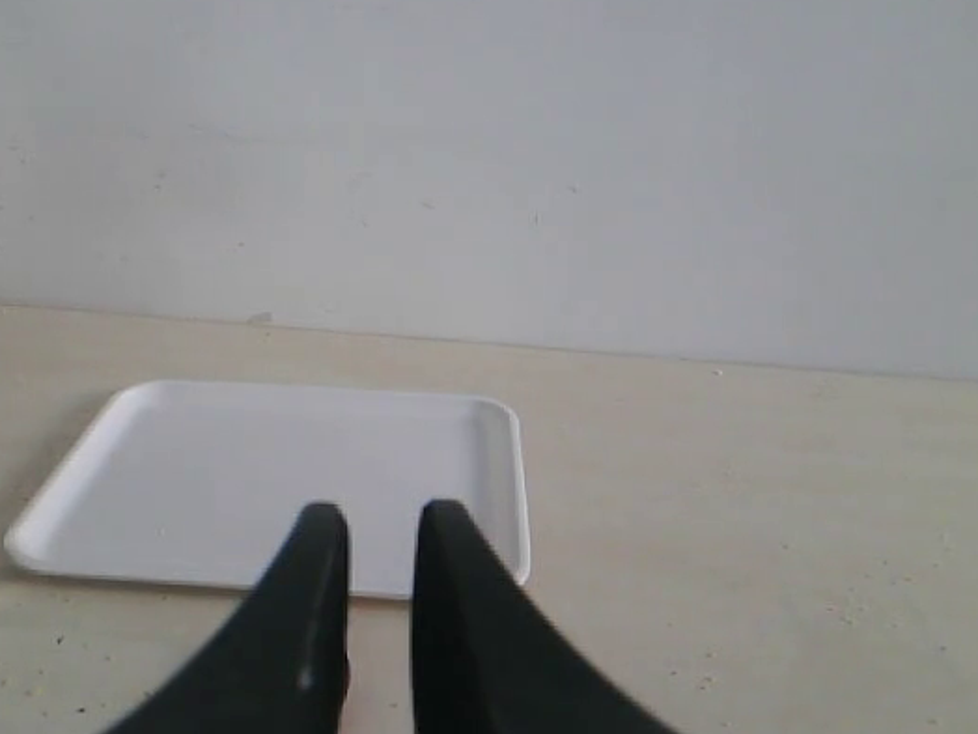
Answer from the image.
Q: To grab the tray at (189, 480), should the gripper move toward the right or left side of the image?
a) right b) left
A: b
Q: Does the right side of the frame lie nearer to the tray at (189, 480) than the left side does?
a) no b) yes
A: a
